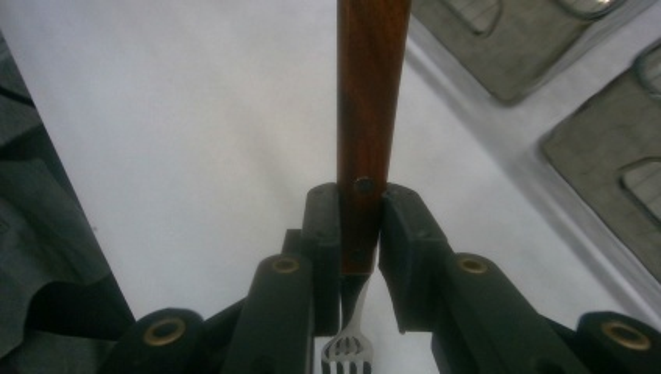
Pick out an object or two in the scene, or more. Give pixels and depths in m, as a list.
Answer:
- reddish wooden handle (371, 100): 0.071 m

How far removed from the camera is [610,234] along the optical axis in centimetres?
18.1

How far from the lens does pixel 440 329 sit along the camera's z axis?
0.227 feet

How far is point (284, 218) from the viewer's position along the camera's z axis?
7.85 inches

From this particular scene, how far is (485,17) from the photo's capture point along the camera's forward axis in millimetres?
167

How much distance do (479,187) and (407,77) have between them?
0.267 feet

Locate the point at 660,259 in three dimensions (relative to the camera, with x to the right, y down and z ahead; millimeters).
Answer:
(158, 35, 162)

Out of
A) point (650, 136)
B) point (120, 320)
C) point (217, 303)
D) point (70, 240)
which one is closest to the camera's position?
point (650, 136)

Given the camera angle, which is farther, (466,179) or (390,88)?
(466,179)

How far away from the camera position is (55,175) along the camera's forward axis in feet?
0.951

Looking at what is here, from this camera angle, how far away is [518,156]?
19.5cm

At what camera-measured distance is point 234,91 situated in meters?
0.222

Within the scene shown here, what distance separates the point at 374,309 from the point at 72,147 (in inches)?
8.66

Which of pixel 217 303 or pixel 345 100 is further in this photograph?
pixel 217 303

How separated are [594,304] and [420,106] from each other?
0.141 metres

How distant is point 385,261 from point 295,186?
12.2 cm

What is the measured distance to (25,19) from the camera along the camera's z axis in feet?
0.825

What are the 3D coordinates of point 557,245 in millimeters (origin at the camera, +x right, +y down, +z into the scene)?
(123, 32, 182)
